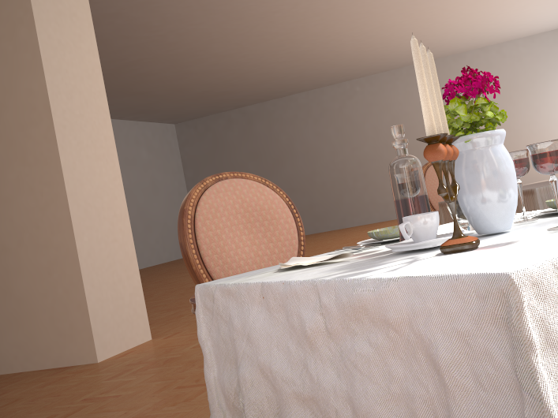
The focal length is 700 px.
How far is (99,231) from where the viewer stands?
204 inches

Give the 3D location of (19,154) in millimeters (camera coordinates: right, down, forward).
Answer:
(-1828, -383, 5073)

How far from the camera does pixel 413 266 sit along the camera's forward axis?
96 cm

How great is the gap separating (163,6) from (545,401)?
33.2ft

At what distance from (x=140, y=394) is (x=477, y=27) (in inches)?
537

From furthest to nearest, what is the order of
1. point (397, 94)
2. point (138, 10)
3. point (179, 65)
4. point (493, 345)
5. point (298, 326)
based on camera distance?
point (397, 94) > point (179, 65) > point (138, 10) > point (298, 326) > point (493, 345)

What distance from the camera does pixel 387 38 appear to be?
14724mm

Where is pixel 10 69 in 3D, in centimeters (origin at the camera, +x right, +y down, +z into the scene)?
(-188, -98, 505)

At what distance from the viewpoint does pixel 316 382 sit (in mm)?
1063

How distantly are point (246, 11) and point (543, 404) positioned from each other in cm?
1089

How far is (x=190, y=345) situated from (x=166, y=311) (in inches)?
95.4

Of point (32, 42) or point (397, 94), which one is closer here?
point (32, 42)

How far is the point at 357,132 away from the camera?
1920 centimetres

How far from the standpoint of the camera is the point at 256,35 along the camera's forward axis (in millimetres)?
12602

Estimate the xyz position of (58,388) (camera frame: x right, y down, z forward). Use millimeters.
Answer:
(-1305, 1067, 4285)

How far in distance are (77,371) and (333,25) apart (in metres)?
9.55

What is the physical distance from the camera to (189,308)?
7.13 metres

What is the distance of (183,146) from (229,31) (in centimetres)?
957

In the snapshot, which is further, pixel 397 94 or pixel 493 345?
pixel 397 94

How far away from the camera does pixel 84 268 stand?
16.3 feet

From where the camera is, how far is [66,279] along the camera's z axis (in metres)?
4.99

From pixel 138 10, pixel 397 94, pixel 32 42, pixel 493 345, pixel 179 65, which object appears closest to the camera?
pixel 493 345
